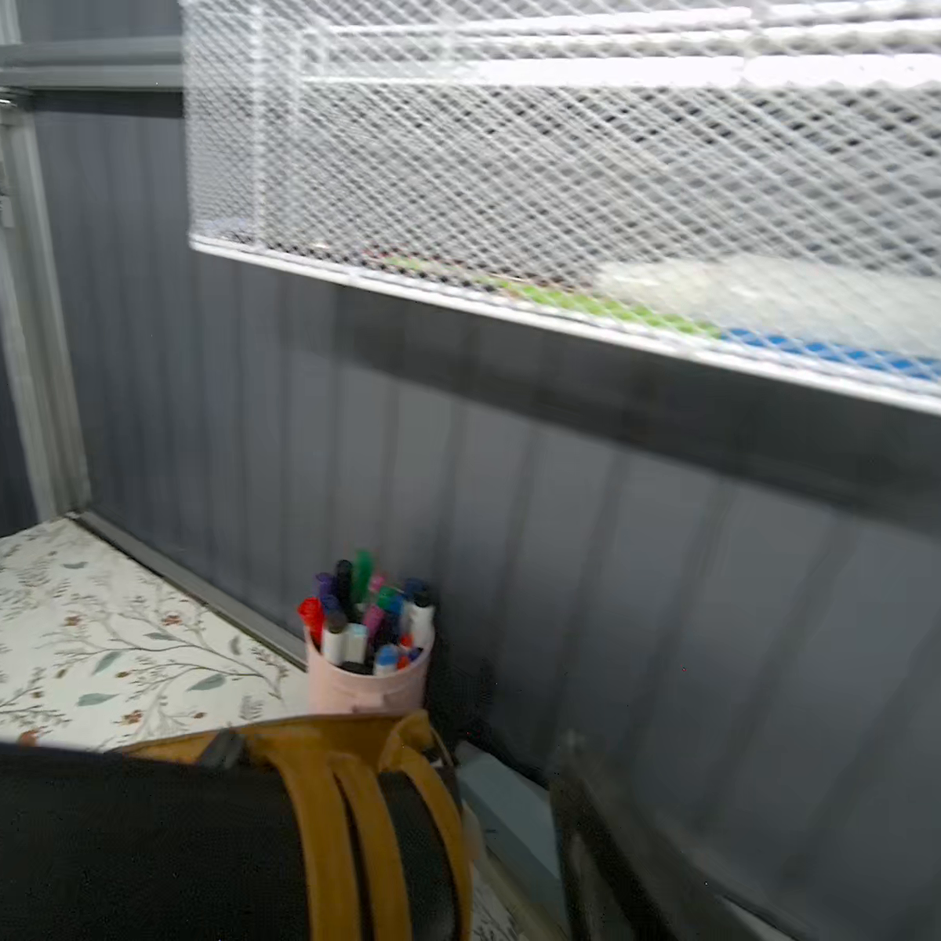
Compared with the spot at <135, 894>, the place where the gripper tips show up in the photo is higher.
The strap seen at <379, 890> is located 33 mm from the end effector's fingertips.
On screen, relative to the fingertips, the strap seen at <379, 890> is lower.
